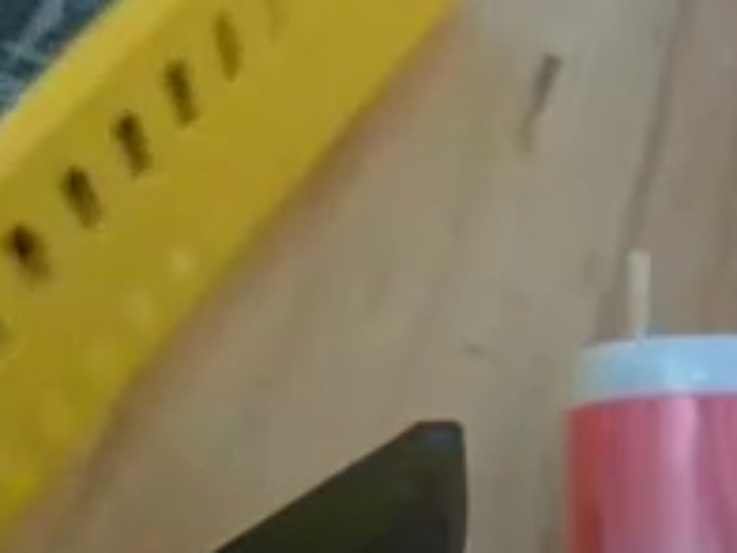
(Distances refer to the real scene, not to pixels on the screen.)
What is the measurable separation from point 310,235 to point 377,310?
1.5 centimetres

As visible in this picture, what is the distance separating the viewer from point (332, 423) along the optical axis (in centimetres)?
14.8

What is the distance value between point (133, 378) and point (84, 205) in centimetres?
3.7

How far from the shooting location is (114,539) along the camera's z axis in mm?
146

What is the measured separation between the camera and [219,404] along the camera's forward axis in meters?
0.15

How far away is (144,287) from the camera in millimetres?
140

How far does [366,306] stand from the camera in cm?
15.5

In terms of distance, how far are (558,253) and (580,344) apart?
0.01 meters

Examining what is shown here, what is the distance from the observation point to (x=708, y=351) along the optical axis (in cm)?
11.2

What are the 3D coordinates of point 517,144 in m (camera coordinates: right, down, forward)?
(0.020, -0.018, 0.164)

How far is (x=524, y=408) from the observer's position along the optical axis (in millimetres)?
145

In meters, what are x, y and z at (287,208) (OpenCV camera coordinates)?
(-0.010, -0.009, 0.164)

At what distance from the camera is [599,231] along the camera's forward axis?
0.508ft

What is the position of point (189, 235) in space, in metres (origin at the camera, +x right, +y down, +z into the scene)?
(-0.019, -0.005, 0.141)

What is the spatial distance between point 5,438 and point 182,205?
0.03 metres

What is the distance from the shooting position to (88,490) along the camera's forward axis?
0.15 meters
